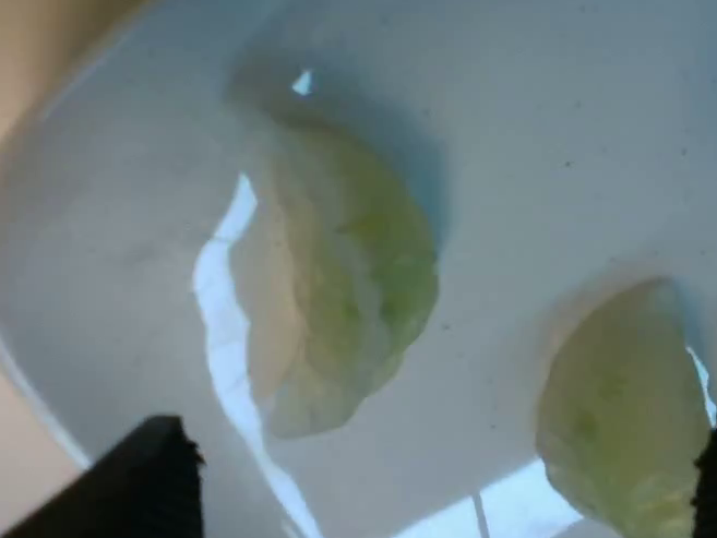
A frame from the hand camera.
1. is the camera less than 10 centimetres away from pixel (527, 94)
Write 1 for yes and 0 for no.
0
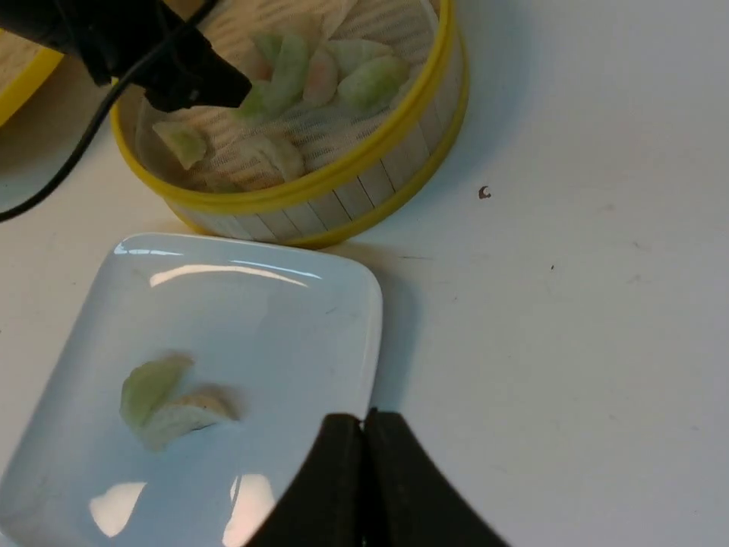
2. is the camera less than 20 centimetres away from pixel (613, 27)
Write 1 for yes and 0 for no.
0
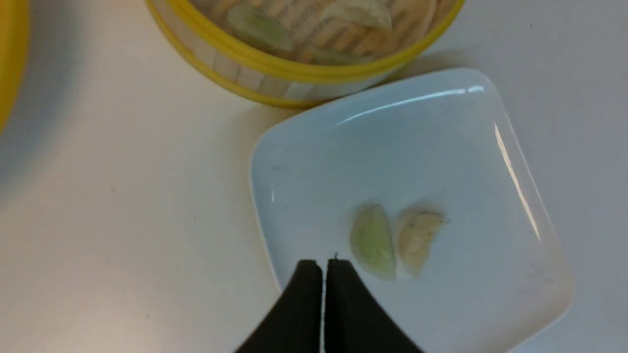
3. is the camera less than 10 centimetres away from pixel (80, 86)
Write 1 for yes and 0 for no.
0
